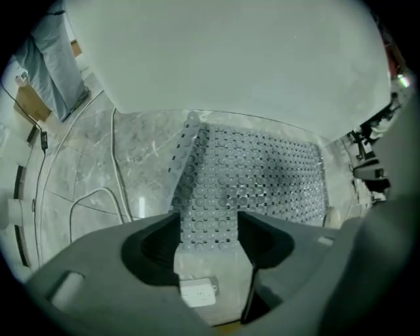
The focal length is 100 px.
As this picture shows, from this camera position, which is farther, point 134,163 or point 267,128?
point 267,128

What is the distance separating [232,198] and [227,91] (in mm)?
316

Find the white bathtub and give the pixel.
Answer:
[230, 59]

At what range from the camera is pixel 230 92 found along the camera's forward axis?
264 mm

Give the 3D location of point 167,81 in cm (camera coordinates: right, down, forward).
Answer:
(-12.2, -23.5, 21.5)

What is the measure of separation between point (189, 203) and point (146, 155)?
0.592 ft

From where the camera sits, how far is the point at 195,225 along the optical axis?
214 millimetres

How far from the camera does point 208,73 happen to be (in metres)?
0.208

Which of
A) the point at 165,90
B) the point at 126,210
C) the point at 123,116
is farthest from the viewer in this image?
the point at 123,116

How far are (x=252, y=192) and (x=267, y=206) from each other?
0.213 ft

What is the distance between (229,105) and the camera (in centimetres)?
31.6

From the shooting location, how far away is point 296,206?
258mm

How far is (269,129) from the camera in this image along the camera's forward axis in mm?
349

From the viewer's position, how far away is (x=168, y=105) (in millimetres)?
303

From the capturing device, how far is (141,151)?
258 mm

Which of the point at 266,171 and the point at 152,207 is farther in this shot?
the point at 266,171

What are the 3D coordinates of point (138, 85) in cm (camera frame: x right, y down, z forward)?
(-21.2, -23.6, 20.6)

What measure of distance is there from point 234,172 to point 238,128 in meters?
0.155
